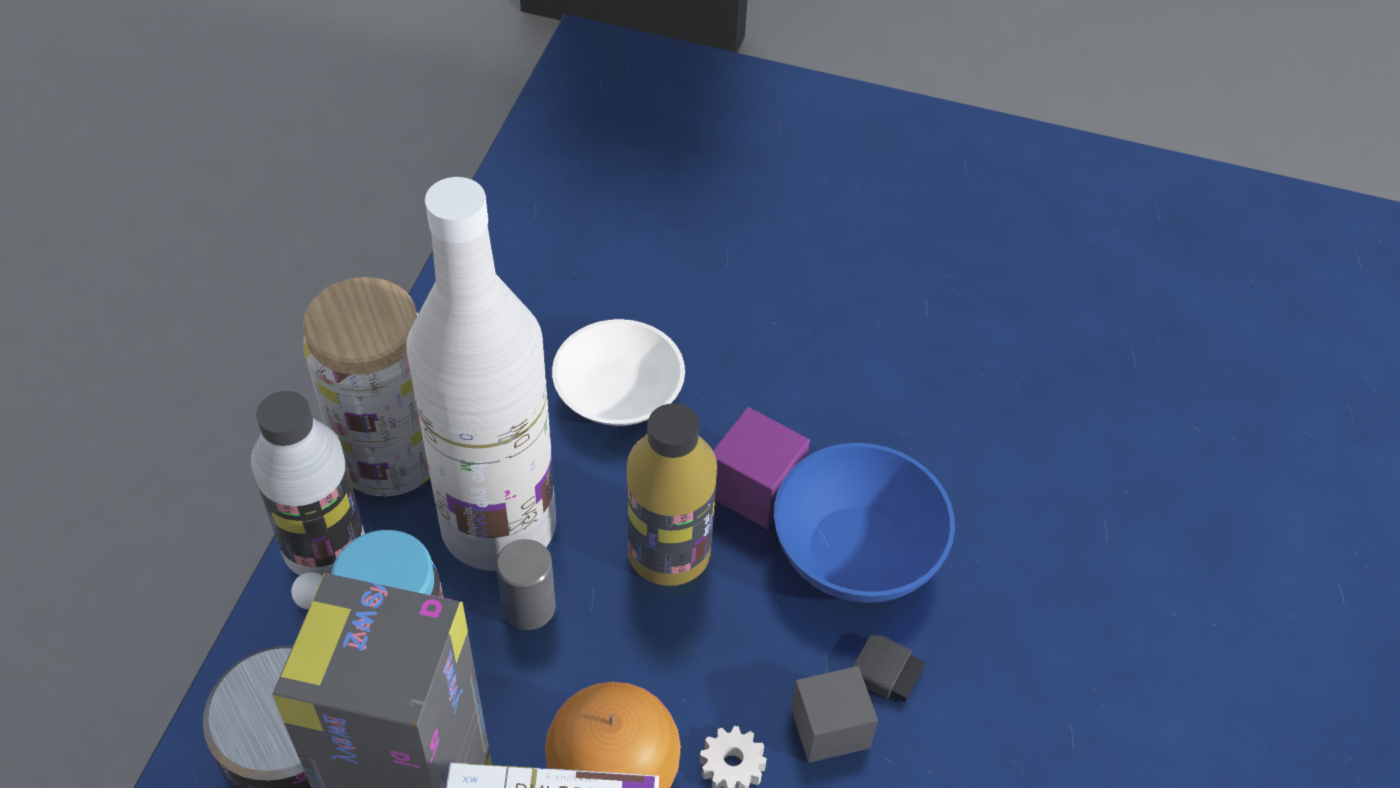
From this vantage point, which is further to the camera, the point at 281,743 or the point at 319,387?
the point at 319,387

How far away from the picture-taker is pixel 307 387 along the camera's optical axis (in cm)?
182.1

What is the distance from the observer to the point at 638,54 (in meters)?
1.294

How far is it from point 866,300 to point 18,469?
3.574ft

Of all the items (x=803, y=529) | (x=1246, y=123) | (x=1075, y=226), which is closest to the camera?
(x=803, y=529)

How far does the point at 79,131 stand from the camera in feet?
6.786

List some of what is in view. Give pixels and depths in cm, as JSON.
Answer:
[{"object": "bottle", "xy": [480, 389], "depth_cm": 83.7}, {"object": "bowl", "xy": [618, 371], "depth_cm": 108.3}]

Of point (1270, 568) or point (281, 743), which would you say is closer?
point (281, 743)

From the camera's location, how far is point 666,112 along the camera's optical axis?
1.252 m

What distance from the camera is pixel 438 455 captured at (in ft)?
2.948

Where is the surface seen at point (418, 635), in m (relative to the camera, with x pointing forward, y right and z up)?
(0.733, -0.135, -0.115)

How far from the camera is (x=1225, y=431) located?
107.4 cm

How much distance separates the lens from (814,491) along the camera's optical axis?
101.2 centimetres

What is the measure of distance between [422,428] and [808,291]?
35.6cm

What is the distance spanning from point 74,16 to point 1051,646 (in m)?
1.816

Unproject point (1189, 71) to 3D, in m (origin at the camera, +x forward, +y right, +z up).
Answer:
(2.217, 0.708, 0.466)

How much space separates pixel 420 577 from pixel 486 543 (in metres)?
0.091

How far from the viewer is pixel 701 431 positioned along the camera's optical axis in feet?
3.475
